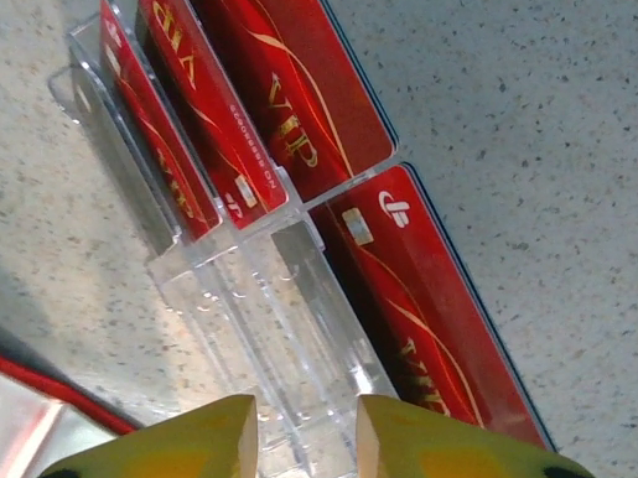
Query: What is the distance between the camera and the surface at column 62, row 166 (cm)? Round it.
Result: 23
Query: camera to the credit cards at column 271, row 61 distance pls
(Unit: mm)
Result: 139
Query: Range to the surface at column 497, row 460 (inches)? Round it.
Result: 3
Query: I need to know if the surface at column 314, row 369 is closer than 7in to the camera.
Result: Nope
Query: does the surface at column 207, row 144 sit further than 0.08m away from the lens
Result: Yep
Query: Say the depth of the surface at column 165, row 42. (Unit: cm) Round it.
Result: 16
